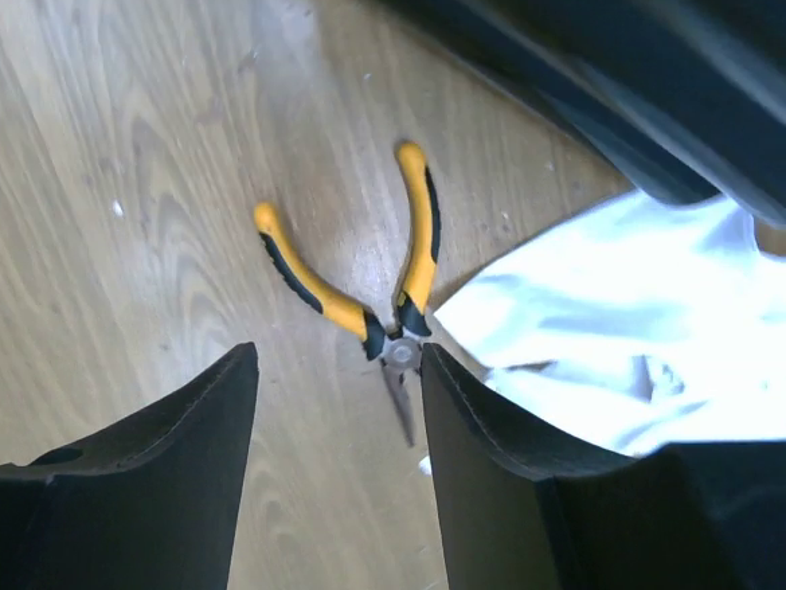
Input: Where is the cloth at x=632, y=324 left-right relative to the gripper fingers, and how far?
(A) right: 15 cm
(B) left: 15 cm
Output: A
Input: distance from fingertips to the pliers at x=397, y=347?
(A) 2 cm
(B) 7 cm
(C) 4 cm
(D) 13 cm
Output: D
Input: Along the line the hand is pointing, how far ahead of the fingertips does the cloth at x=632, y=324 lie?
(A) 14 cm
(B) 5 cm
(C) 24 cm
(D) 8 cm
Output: D
